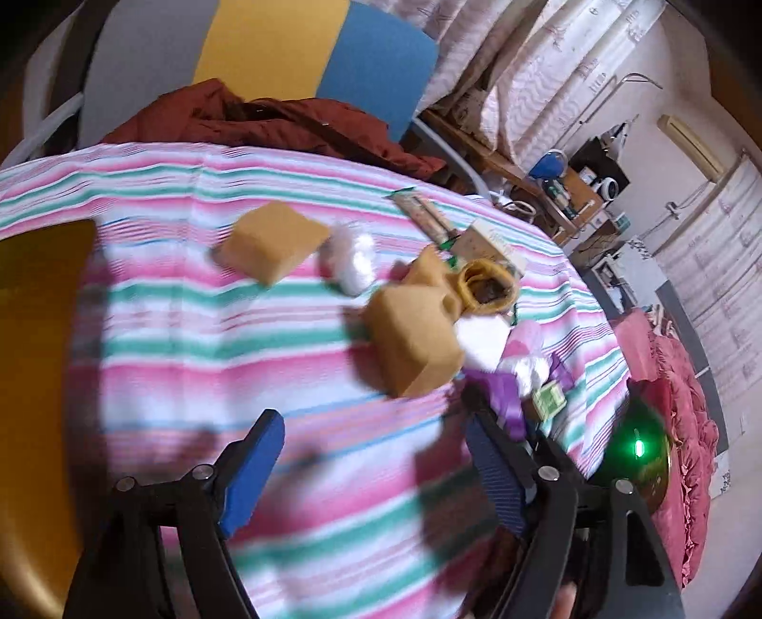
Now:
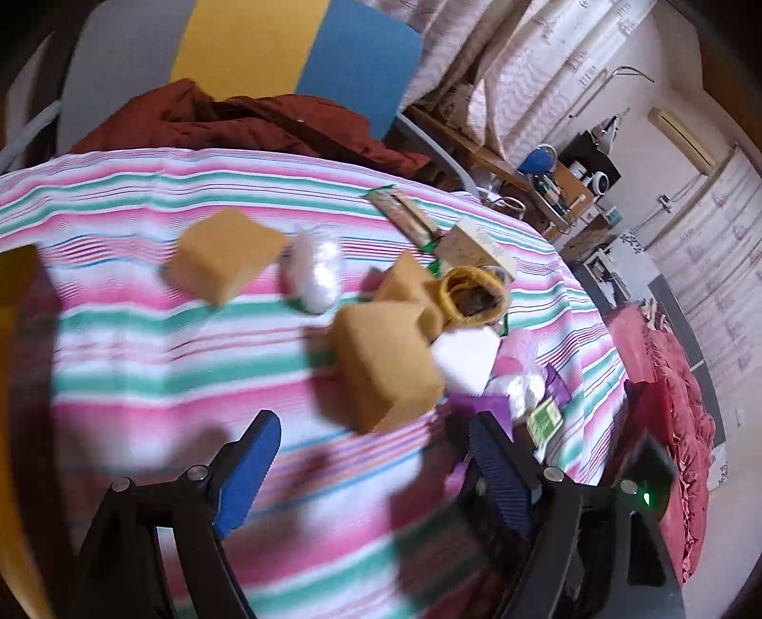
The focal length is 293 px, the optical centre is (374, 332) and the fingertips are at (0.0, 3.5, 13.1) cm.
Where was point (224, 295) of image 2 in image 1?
[275, 276]
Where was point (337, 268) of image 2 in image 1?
[373, 257]
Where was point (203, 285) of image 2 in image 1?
[256, 266]
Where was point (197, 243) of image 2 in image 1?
[253, 229]
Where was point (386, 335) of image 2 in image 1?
[417, 311]
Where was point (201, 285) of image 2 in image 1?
[254, 266]
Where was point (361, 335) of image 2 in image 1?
[396, 311]
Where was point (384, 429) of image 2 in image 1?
[412, 395]
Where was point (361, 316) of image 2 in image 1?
[394, 297]
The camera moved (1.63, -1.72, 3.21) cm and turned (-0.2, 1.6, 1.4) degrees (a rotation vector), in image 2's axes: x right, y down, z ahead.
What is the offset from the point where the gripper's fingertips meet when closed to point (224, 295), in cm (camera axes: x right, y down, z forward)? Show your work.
Match in image 1: (275, 276)
Lens distortion: too large to triangulate
Depth ≈ 16.9 cm
Right of the camera ≈ -9.6 cm
Down from the camera ≈ -2.4 cm
Offset = (right, down, depth) - fingertips = (-9.6, -2.4, 16.9) - (0.0, 3.5, 13.1) = (-9.6, -5.9, 3.8) cm
Would closing now pinch that exact spot? no
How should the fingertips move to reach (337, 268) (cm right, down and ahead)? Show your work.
Match in image 1: (373, 257)
Lens distortion: small
Without the rotation = (373, 257) rotated by (0.2, -1.6, -1.4) degrees = (363, 256)
Parallax in x = 363 - 337 = 26 px
Pixels from centre = 363 - 374 = -11 px
Depth = (focal length × move right - pixels from centre × move ahead) / parallax = (293 × 1.63 - (-11) × 3.21) / 26 = (477.59 - (-35.31)) / 26 = 512.9 / 26 = 19.7 cm
Right of the camera = (x - centre x) × depth / focal length = (337 - 374) × 19.7 / 293 = -2.5 cm
Down from the camera = (y - centre y) × depth / focal length = (268 - 332) × 19.7 / 293 = -4.3 cm
Offset = (right, down, depth) - fingertips = (-2.5, -4.3, 19.7) - (0.0, 3.5, 13.1) = (-2.5, -7.8, 6.6) cm
Would closing now pinch that exact spot? no
